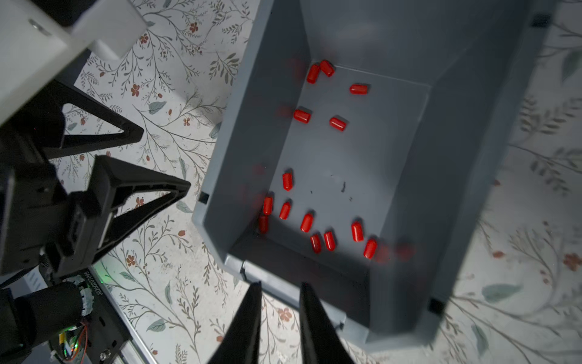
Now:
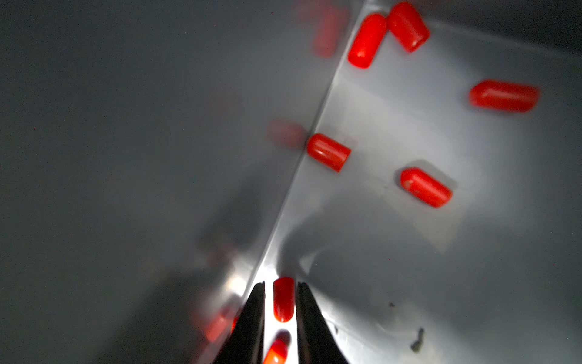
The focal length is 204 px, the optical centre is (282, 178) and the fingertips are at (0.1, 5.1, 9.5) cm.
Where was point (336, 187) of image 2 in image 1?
[306, 129]
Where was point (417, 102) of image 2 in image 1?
[332, 93]
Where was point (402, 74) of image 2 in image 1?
[326, 84]
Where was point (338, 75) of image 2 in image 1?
[303, 86]
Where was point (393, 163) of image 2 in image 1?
[326, 117]
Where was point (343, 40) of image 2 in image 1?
[304, 73]
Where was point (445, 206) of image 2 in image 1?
[345, 129]
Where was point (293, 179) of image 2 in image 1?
[289, 128]
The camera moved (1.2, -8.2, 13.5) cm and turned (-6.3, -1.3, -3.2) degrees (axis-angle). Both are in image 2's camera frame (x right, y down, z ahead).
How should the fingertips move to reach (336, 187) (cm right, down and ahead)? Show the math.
Same point in image 1: (306, 129)
Lens distortion: small, but non-square pixels can throw off triangulation
Depth ≈ 9.7 cm
Right of the camera = (x - centre x) × depth / focal length = (336 - 282) × 9.7 / 204 = 2.6 cm
Down from the camera = (y - centre y) × depth / focal length = (187 - 178) × 9.7 / 204 = 0.4 cm
From the fingertips = (right, down, depth) - fingertips = (2.6, 0.4, 9.7) - (0.1, 5.1, 9.5) = (2.5, -4.7, 0.2) cm
If I closed now, would that point be between the fingertips? no
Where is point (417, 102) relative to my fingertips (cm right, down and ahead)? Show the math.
Same point in image 1: (332, 93)
Lens distortion: small
Without the rotation = (332, 93) rotated by (6.3, 1.3, 3.2) degrees = (345, 68)
Disparity in x = 345 - 417 = -72 px
Pixels from centre = 345 - 282 = 63 px
Depth = (focal length × move right - pixels from centre × move ahead) / disparity = (204 × 1.2 - 63 × 13.5) / (-72) = (244.8 - 850.5) / (-72) = -605.7 / (-72) = 8.4 cm
Right of the camera ≈ 5.6 cm
Down from the camera ≈ -2.9 cm
From the fingertips = (right, down, depth) - fingertips = (5.6, -2.9, 8.4) - (0.1, 5.1, 9.5) = (5.5, -8.0, -1.1) cm
If I closed now, would that point be between the fingertips? no
